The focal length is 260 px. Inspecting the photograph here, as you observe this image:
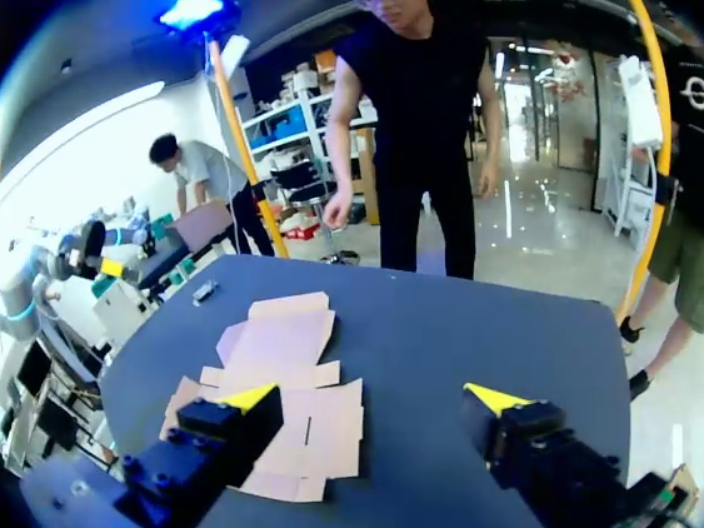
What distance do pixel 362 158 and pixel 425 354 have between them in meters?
2.324

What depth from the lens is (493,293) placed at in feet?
1.405

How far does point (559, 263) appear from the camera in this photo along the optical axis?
1.479m

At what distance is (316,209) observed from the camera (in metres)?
1.892

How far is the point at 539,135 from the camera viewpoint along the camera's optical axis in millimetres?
3370

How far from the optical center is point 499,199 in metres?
2.571

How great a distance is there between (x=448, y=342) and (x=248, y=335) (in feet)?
1.256

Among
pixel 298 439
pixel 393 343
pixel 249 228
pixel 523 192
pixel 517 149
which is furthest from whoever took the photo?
pixel 517 149

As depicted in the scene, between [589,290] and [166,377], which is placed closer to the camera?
[166,377]

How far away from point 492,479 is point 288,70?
380.8 cm

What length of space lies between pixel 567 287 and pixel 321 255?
6.468 ft

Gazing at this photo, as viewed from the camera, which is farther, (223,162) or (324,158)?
(324,158)

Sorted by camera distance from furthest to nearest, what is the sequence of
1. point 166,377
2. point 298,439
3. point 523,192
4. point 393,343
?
point 523,192
point 166,377
point 393,343
point 298,439

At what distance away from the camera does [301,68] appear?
2363 millimetres

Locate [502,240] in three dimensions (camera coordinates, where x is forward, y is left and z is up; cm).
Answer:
(188.6, -121.6, 21.1)

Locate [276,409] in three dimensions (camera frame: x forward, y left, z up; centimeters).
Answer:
(10.4, 3.6, -6.6)

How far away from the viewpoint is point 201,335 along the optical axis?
1.764 ft

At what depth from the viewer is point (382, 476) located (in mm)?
227

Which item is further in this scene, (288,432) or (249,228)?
(249,228)

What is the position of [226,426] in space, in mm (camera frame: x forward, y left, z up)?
(68, 43, -52)

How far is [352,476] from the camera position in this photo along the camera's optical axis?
0.231m

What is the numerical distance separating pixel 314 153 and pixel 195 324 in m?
2.653

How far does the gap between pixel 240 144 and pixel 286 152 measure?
7.120 ft
